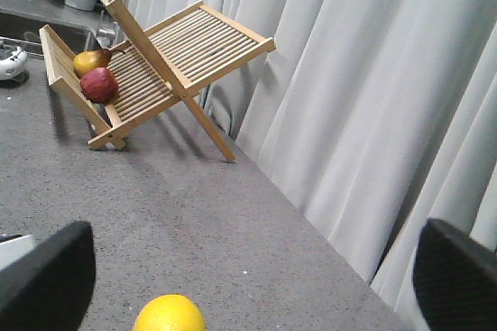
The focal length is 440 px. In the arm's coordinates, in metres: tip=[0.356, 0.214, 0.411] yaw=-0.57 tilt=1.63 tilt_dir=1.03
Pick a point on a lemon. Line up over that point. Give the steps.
Lemon: pixel (170, 323)
Where the gripper would land: below the image
Offset right in the image: about -0.014 m
Offset up in the image: about 0.204 m
Image right, in the arm's axes = (cos(yaw), sin(yaw)) = (cos(-0.57), sin(-0.57)) = (0.842, -0.540)
Image up, in the arm's axes = (-sin(yaw), cos(yaw)) = (0.540, 0.842)
Move = offset right * image right + offset up * image up = -0.014 * (0.842, -0.540) + 0.204 * (0.540, 0.842) = (0.098, 0.179) m
Target = tip + move = (0.356, 0.214) + (0.098, 0.179) = (0.454, 0.393) m
Distance to move = sqrt(0.098^2 + 0.179^2) = 0.204 m
Already lined up (within 0.02 m)? 0.204 >= 0.02, so no
